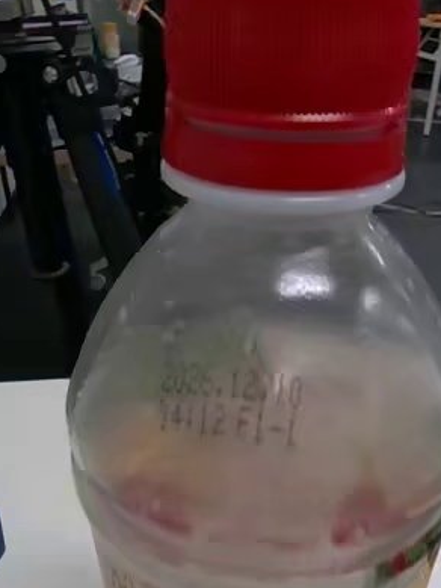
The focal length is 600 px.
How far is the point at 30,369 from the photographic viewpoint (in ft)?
6.22

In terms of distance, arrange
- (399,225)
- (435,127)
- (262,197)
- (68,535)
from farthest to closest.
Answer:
(435,127), (399,225), (68,535), (262,197)

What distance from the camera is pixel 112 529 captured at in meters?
0.08

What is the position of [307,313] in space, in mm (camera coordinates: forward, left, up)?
(74, -11, -3)

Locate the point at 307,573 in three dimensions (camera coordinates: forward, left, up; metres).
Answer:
(0.075, -0.012, -0.037)

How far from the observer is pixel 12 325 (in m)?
2.17

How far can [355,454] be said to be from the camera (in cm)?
7.3

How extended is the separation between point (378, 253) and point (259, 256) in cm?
1.7

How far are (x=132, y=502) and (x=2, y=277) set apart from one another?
2.64m

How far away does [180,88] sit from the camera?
7.3 cm

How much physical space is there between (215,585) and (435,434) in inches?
1.45

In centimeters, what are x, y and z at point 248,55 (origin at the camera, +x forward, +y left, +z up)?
(6.6, -0.3, 2.6)

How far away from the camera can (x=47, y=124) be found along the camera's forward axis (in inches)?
23.69

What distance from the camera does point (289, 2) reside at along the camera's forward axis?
0.06 meters

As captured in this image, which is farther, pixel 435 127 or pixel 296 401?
pixel 435 127

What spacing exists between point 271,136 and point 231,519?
0.05 m

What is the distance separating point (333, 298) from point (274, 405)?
1.5 centimetres

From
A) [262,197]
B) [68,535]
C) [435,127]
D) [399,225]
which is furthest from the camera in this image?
[435,127]

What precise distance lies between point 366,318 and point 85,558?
20.9 cm

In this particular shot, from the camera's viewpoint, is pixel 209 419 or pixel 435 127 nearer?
pixel 209 419

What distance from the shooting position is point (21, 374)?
6.155 ft

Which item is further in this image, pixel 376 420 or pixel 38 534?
pixel 38 534

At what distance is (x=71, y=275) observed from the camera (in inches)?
25.72
